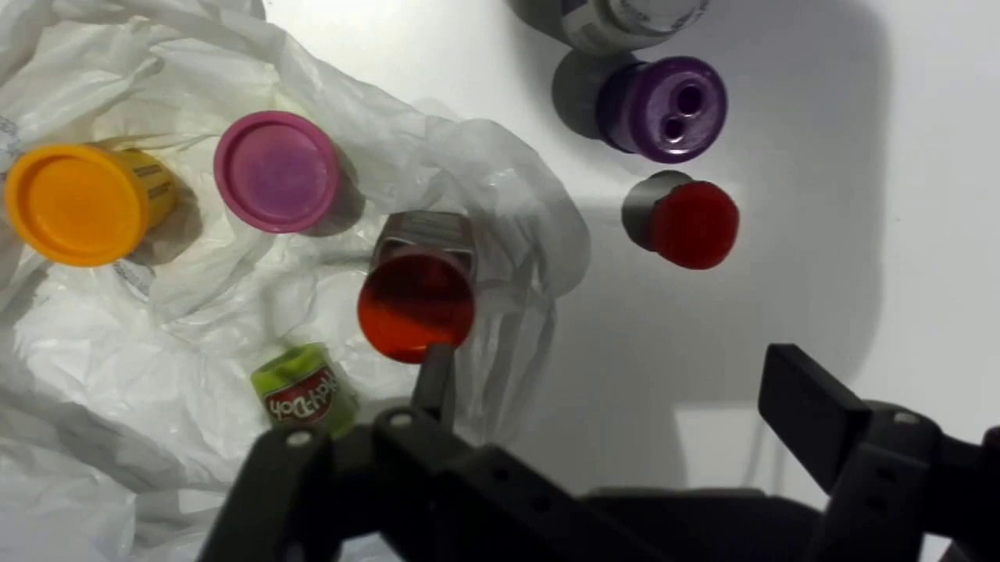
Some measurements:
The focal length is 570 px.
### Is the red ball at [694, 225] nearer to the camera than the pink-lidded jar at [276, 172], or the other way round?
The pink-lidded jar

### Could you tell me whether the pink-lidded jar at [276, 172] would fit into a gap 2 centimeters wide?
Nope

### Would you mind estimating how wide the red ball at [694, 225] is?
Approx. 4.3 centimeters

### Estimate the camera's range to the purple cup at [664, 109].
Approx. 24.8 centimeters

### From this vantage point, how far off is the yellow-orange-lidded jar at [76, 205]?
Approx. 23.9 centimeters

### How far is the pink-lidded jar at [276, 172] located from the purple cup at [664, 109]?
Approx. 16.9 centimeters

